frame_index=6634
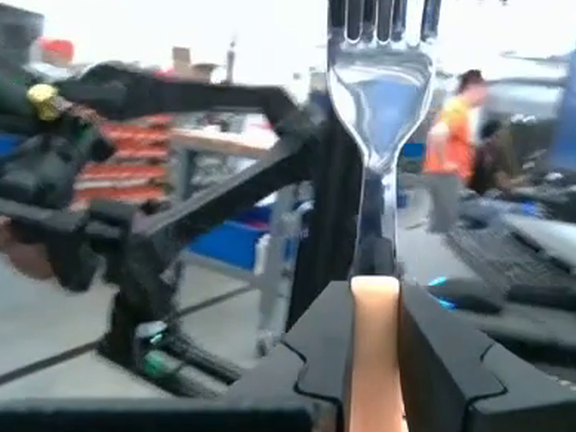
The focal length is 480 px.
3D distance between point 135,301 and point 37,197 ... 153 millimeters
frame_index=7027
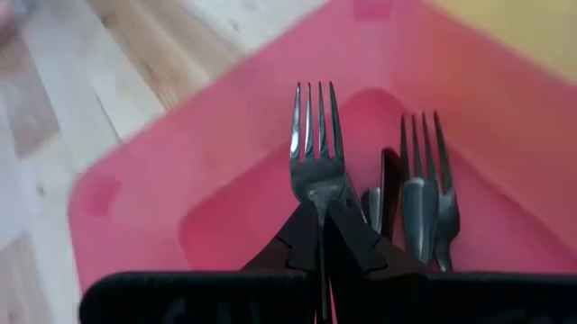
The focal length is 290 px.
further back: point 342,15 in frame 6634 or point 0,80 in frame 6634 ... Point 0,80 in frame 6634
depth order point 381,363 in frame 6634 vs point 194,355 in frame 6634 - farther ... Point 194,355 in frame 6634
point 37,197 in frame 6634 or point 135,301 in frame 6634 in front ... Point 37,197 in frame 6634
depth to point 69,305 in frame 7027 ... 189 millimeters
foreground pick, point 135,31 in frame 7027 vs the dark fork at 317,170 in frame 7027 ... The dark fork at 317,170 in frame 7027
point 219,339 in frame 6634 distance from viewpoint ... 2145 millimeters
